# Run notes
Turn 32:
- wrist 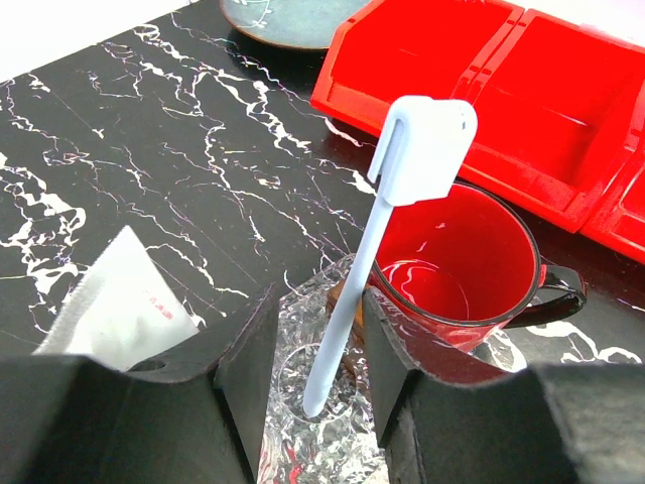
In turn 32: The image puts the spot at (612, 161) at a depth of 27.1 cm.
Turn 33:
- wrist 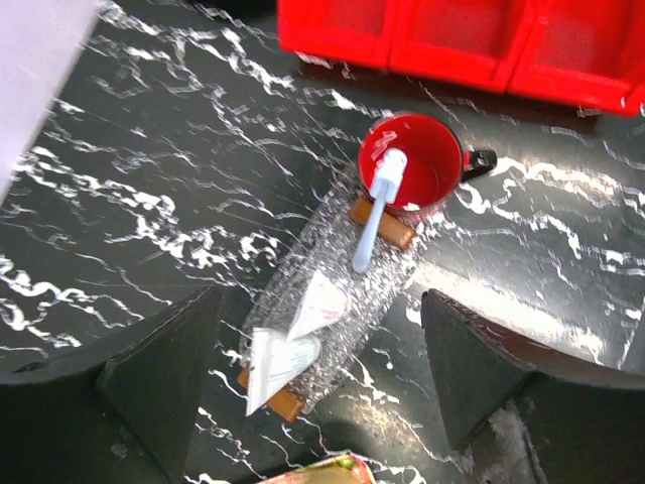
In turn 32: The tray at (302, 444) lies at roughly 22.6 cm from the camera.
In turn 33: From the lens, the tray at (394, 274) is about 34.0 cm away.
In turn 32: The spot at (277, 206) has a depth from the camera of 32.2 cm.
